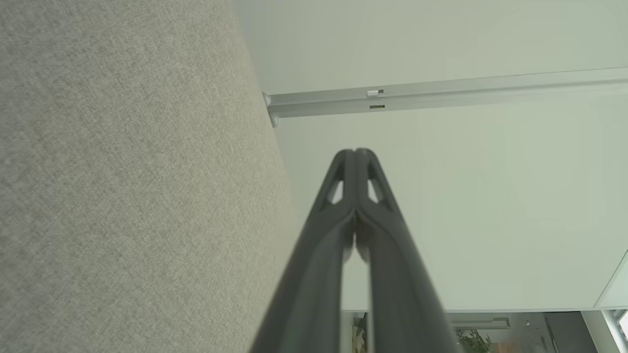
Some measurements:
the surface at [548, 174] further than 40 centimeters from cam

yes

